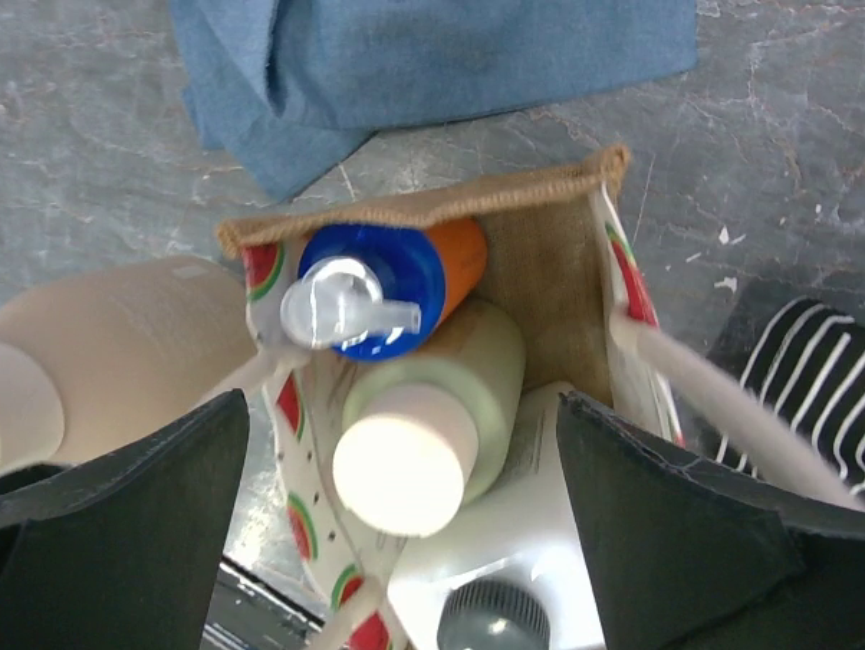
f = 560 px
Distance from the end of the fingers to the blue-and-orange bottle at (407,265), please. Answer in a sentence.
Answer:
Measured at the fingertips, my distance to the blue-and-orange bottle at (407,265) is 62 mm.
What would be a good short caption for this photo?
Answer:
Bottles packed in a watermelon-print bag
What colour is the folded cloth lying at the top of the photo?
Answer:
Blue
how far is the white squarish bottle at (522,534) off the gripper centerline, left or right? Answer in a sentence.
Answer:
Measured left/right from the fingertips, the white squarish bottle at (522,534) sits 41 mm right.
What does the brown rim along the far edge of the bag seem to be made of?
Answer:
Woven burlap or jute
